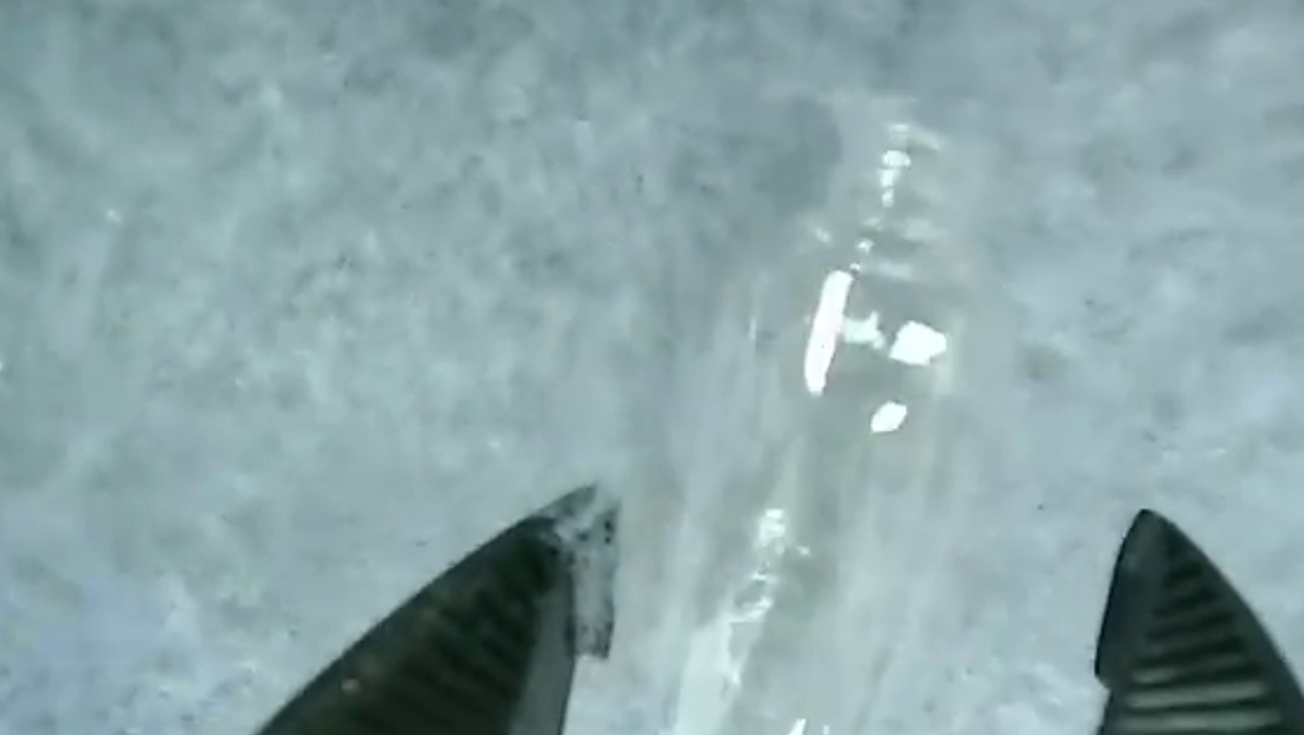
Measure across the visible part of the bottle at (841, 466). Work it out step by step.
Real size ≈ 4.6 cm
Edge pixels: (692, 442), (955, 485)
Apparent size = sqrt((955 - 692)^2 + (485 - 442)^2) = 266 px
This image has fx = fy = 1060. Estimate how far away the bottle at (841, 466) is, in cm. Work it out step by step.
Distance = focal length * real size / apparent size = 1060 * 4.6 / 266 = 18.3 cm
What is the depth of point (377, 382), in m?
0.186
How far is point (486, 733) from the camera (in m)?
0.087
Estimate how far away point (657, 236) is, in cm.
16.8
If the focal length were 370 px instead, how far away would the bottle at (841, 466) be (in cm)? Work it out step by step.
Distance = focal length * real size / apparent size = 370 * 4.6 / 266 = 6.4 cm
